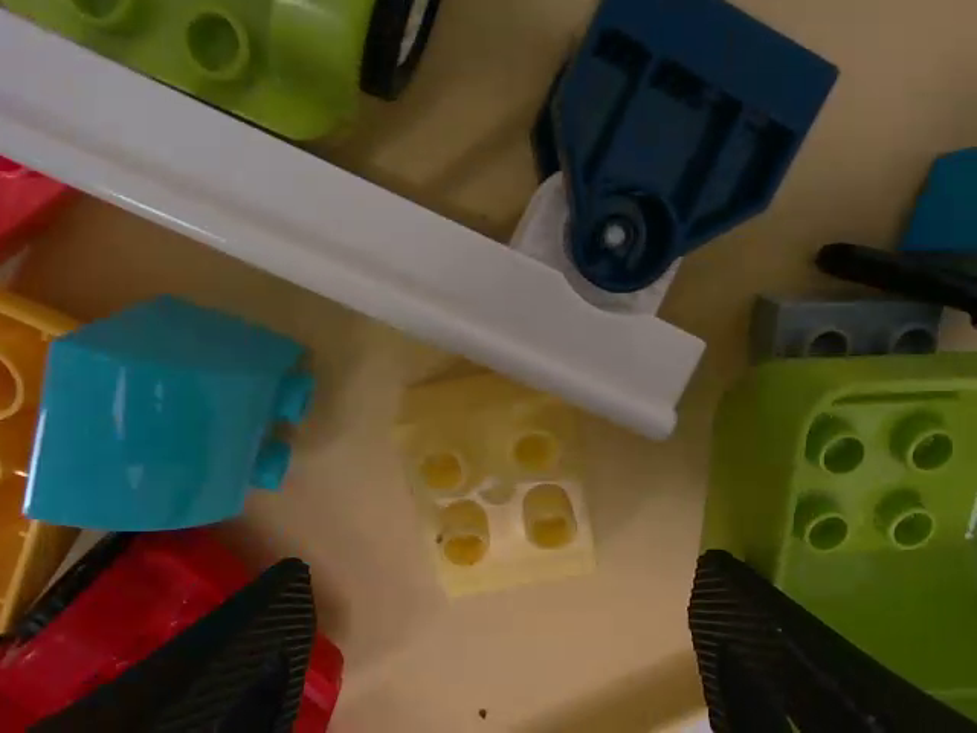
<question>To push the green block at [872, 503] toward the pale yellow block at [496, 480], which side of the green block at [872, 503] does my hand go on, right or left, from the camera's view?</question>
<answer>right</answer>
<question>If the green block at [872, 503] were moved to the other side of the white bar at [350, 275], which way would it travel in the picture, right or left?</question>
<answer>left</answer>
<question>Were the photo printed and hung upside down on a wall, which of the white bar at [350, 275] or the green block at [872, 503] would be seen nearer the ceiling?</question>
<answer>the green block</answer>
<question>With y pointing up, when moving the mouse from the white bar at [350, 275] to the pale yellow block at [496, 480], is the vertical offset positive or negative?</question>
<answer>negative</answer>
